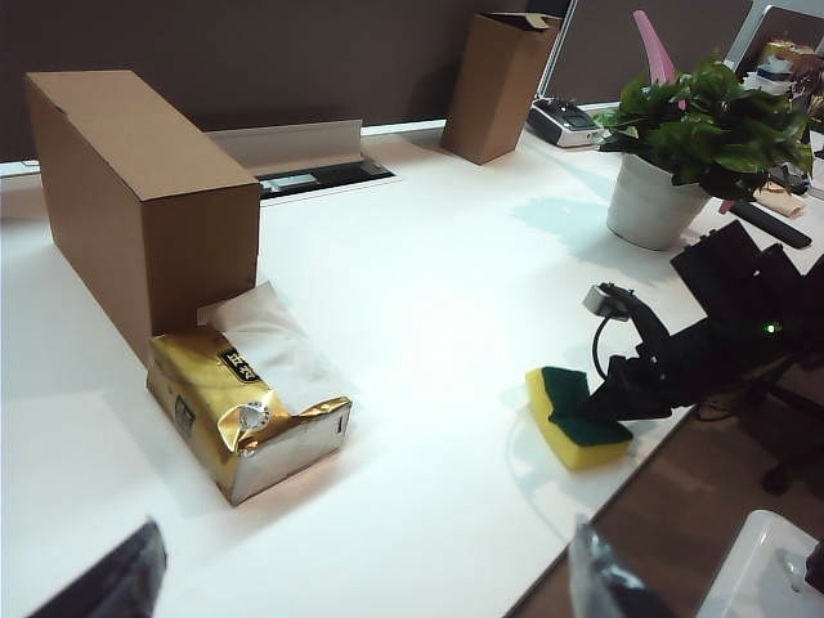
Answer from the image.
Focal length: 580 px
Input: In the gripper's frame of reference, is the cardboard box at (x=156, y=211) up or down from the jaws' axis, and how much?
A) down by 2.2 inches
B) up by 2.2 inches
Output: A
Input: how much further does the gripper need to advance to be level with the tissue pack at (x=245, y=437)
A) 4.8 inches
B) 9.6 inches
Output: B
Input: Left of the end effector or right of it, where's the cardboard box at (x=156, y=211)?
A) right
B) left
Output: B
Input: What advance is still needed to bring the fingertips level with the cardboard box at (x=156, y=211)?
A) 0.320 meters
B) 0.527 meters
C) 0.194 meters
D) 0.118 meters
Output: A
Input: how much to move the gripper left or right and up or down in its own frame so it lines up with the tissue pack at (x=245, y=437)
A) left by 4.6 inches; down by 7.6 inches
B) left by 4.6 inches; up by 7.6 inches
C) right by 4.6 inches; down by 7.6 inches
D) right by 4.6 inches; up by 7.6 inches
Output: A
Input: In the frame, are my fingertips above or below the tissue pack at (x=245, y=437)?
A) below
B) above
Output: A
